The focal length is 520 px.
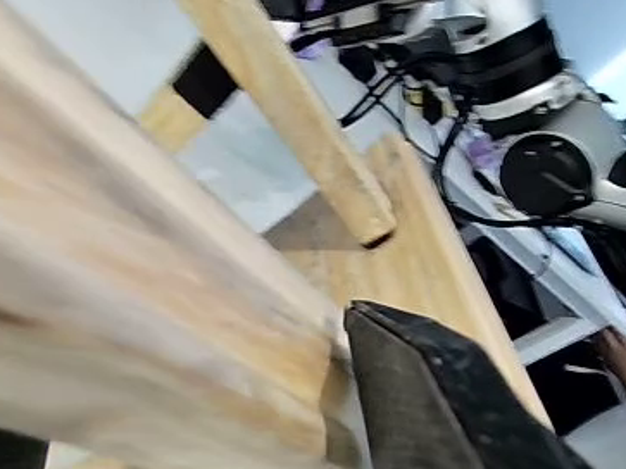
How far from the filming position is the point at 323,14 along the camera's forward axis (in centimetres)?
30.3

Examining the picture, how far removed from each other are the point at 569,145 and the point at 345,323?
0.335 meters

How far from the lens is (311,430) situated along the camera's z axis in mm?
81

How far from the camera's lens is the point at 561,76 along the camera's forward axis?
37.9cm

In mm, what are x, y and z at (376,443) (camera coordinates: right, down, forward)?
(10, 32, 80)

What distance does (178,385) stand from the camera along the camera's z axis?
0.061 m

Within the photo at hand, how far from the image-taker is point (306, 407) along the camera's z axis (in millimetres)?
81

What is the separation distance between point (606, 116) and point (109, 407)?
40.8 cm

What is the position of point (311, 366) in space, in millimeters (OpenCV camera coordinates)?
(0, 24, 92)

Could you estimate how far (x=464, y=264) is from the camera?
174 millimetres

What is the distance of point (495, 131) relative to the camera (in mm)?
394

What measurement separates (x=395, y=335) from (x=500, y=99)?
13.30 inches

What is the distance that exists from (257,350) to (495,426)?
3.4cm

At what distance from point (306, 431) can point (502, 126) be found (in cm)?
35.1

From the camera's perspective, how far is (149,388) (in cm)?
5.9

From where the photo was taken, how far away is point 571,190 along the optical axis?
0.386 metres

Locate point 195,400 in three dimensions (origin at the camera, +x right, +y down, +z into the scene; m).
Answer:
(-0.015, 0.021, 0.063)
